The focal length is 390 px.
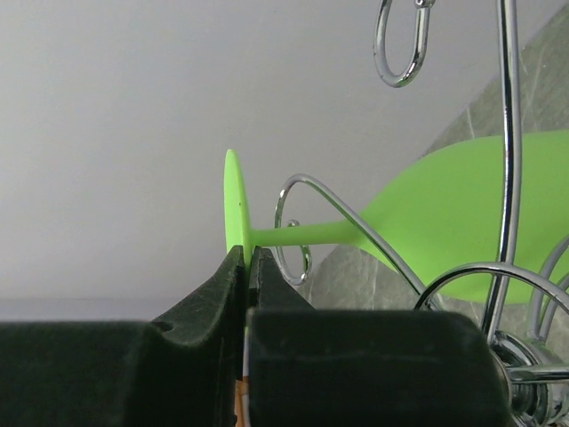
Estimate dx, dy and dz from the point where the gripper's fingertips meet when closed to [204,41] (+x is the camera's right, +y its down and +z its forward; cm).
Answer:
(-6.8, -19.0, 23.1)

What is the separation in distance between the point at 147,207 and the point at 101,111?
0.624 ft

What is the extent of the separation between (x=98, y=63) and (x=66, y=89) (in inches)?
2.04

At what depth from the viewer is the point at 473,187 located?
161mm

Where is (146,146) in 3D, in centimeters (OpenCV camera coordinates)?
(-17.6, -8.5, 48.3)

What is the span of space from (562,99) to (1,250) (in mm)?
798

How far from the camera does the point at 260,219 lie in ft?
2.16

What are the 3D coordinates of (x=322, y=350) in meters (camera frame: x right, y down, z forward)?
(0.003, 0.012, 0.033)

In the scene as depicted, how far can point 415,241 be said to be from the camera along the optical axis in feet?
0.53

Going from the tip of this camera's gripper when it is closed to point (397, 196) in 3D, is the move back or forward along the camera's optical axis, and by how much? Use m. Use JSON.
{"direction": "forward", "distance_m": 0.023}

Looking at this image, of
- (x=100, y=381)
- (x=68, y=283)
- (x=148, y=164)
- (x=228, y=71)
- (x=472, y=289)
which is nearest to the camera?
(x=100, y=381)

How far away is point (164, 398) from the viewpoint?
3.9 cm

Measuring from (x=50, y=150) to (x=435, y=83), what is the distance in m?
0.48

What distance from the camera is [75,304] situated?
78.1 centimetres

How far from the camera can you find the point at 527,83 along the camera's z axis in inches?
17.03

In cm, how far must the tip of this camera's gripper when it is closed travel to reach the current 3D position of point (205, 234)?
54.0

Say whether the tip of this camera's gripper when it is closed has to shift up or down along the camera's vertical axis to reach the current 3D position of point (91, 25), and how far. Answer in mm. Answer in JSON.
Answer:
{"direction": "up", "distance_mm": 193}

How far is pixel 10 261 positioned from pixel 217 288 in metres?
0.71

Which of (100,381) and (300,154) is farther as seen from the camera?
(300,154)

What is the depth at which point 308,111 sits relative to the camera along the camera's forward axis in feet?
1.57

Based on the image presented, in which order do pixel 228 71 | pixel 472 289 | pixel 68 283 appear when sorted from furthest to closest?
pixel 68 283 > pixel 228 71 > pixel 472 289

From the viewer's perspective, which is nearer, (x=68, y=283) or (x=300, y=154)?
(x=300, y=154)

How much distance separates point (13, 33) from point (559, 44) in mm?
539

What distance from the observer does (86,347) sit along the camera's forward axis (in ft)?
0.10

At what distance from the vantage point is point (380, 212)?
171mm

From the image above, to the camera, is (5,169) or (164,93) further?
(5,169)

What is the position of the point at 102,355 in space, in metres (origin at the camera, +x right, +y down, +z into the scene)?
(-0.015, 0.012, 0.032)
